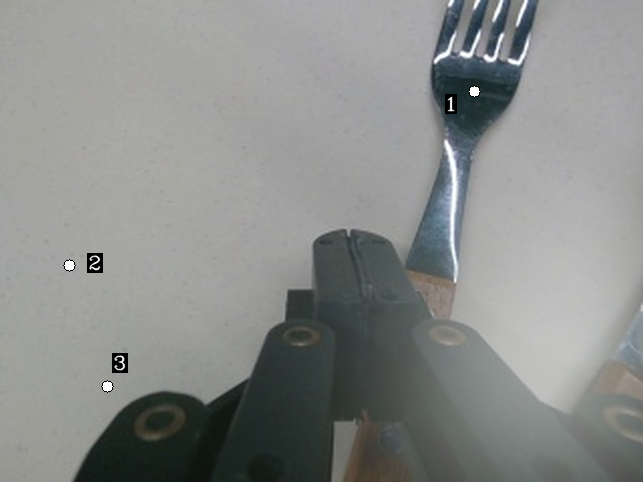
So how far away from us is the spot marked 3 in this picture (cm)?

11.2 centimeters

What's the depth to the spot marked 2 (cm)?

11.9 centimeters

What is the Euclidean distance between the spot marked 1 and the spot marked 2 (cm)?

12.2 centimeters

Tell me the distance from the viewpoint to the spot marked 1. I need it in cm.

12.0 centimeters

